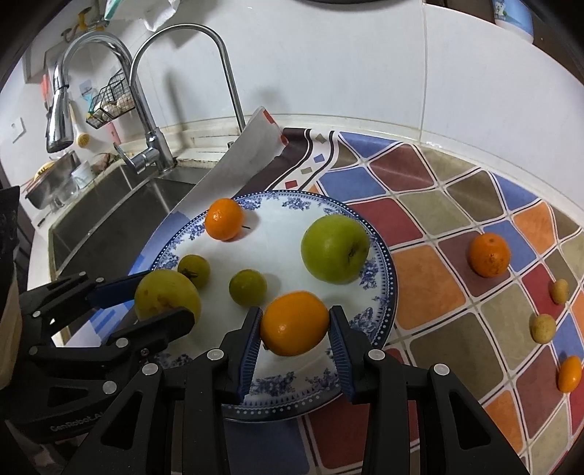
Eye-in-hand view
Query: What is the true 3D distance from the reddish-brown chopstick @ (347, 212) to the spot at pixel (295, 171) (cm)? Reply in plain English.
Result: I can't find the reddish-brown chopstick in this picture.
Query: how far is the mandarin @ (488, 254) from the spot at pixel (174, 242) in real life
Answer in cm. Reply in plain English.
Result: Best guess: 30 centimetres.
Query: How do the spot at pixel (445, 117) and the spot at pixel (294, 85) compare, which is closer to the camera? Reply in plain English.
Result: Looks like the spot at pixel (445, 117).
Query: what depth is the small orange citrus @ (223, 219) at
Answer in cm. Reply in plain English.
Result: Approximately 20 centimetres.
